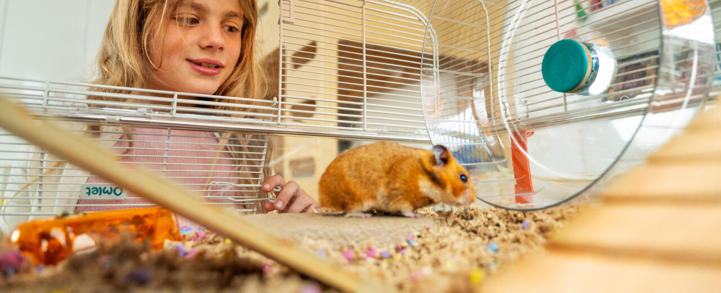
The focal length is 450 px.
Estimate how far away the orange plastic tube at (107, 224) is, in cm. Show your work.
Edge pixels: (11, 243), (176, 220)
Actual span ≈ 10.6 cm
Span in pixels = √((176 - 11)² + (243 - 220)²) = 167 px
Depth = focal length × actual span / span in pixels = 450 × 10.6 / 167 = 28.6 cm
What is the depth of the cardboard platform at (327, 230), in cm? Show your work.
Edge pixels: (247, 219), (435, 226)
Actual span ≈ 13.2 cm
Span in pixels = √((435 - 247)² + (226 - 219)²) = 188 px
Depth = focal length × actual span / span in pixels = 450 × 13.2 / 188 = 31.6 cm
